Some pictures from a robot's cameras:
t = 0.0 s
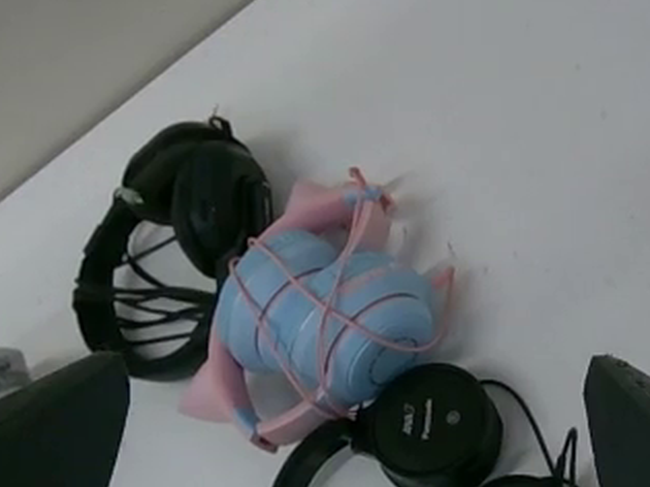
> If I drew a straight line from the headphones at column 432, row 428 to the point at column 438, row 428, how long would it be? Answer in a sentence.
The straight-line distance between the headphones at column 432, row 428 and the point at column 438, row 428 is 0.3 cm.
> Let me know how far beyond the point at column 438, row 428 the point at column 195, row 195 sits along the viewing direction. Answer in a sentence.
The range offset of the point at column 195, row 195 beyond the point at column 438, row 428 is 12.5 cm.
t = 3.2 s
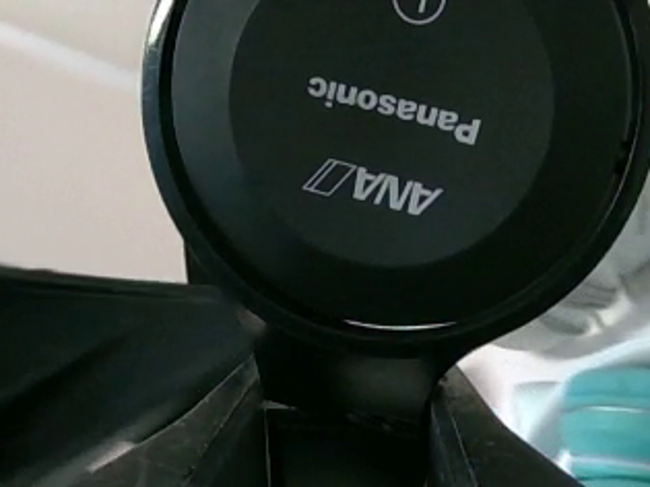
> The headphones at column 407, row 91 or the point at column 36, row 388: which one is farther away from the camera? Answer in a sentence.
Measured from the camera, the farther of the headphones at column 407, row 91 and the point at column 36, row 388 is the point at column 36, row 388.
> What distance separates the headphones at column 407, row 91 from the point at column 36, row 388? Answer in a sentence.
distance from the headphones at column 407, row 91 to the point at column 36, row 388 is roughly 14.3 cm
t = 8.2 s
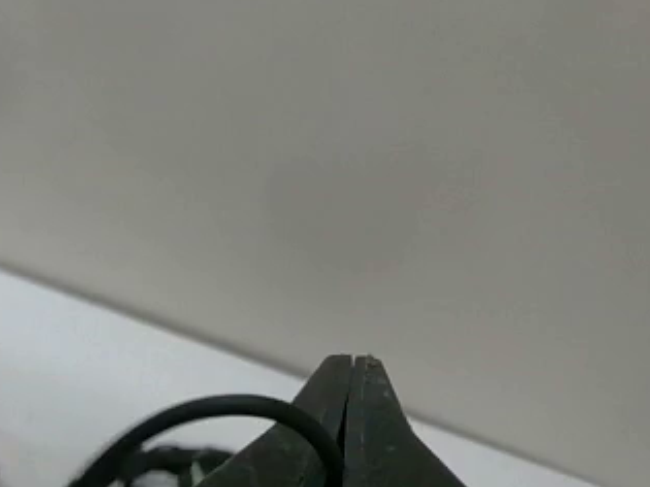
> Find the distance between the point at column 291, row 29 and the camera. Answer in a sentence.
In camera coordinates, the point at column 291, row 29 has a depth of 58.4 cm.
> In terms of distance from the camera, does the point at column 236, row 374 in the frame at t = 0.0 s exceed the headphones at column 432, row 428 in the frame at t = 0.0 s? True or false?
true
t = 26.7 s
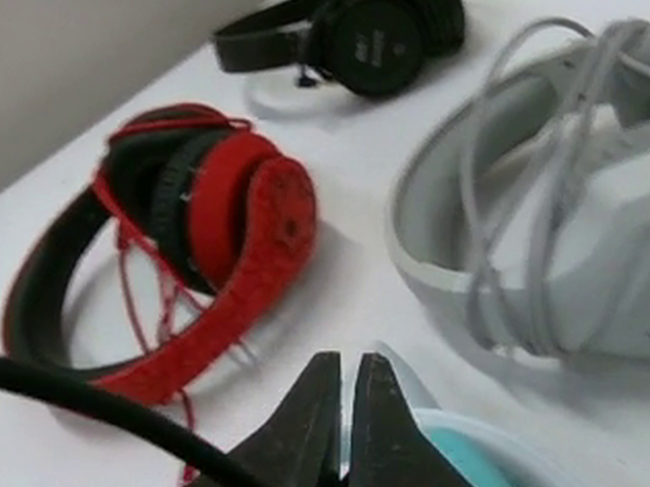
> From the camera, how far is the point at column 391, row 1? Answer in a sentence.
From where the picture was taken, the point at column 391, row 1 is about 50.9 cm away.
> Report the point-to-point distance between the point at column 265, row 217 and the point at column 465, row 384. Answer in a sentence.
The point at column 265, row 217 and the point at column 465, row 384 are 12.6 cm apart.
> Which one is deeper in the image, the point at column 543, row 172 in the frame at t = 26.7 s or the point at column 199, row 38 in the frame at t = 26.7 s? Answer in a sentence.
Of the point at column 199, row 38 in the frame at t = 26.7 s and the point at column 543, row 172 in the frame at t = 26.7 s, the more distant from the viewpoint is the point at column 199, row 38 in the frame at t = 26.7 s.
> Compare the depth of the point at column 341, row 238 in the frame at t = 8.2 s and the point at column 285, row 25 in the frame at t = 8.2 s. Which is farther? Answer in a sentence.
Out of the point at column 341, row 238 in the frame at t = 8.2 s and the point at column 285, row 25 in the frame at t = 8.2 s, the one further from the camera is the point at column 341, row 238 in the frame at t = 8.2 s.
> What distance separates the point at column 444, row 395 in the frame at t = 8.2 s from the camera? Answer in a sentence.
The point at column 444, row 395 in the frame at t = 8.2 s lies at roughly 76.2 cm from the camera.
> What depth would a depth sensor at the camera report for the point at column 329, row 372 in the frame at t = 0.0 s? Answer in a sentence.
From the lens, the point at column 329, row 372 in the frame at t = 0.0 s is about 42.6 cm away.
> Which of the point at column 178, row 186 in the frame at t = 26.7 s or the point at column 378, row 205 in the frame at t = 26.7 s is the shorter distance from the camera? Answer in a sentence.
Comparing how far the point at column 178, row 186 in the frame at t = 26.7 s and the point at column 378, row 205 in the frame at t = 26.7 s are from the camera, the nearer is the point at column 178, row 186 in the frame at t = 26.7 s.
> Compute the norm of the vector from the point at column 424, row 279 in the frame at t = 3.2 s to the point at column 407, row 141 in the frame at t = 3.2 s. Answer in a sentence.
Going straight from the point at column 424, row 279 in the frame at t = 3.2 s to the point at column 407, row 141 in the frame at t = 3.2 s covers 1.8 cm.
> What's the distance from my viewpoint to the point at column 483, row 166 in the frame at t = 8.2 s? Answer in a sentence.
From the lens, the point at column 483, row 166 in the frame at t = 8.2 s is about 60.3 cm away.
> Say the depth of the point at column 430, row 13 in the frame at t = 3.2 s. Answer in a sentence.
The image puts the point at column 430, row 13 in the frame at t = 3.2 s at a depth of 10.2 cm.
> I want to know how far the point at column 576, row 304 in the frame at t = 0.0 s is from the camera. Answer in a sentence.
The depth of the point at column 576, row 304 in the frame at t = 0.0 s is 43.3 cm.
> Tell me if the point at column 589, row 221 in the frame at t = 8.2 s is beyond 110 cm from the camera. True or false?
false
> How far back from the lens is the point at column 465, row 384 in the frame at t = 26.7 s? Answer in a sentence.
Measured from the camera, the point at column 465, row 384 in the frame at t = 26.7 s is 36.0 cm away.
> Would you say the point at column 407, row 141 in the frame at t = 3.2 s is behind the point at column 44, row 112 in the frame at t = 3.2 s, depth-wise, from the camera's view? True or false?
false
